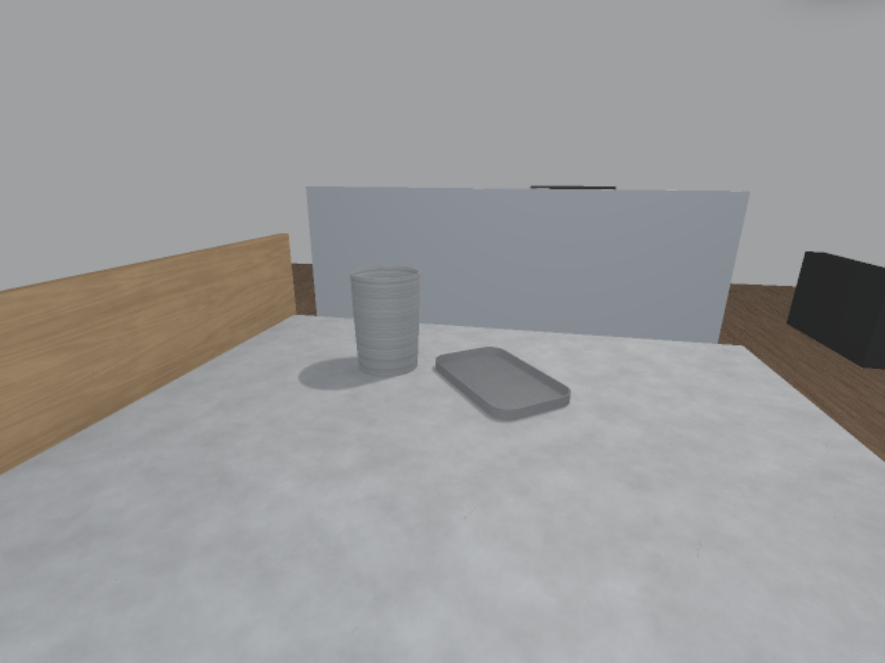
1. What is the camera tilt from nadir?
~71 degrees.
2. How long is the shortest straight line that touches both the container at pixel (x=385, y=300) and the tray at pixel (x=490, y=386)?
~3.8 cm.
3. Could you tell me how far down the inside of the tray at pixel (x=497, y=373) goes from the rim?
~1.7 cm.
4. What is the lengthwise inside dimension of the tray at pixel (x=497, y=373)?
~26.4 cm.
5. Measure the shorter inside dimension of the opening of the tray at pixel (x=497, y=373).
~15.9 cm.
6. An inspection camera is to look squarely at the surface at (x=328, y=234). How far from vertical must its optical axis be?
~90 degrees.
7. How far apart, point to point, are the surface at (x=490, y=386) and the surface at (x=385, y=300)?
~25.7 cm.
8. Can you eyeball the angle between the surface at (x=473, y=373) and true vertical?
~90 degrees.
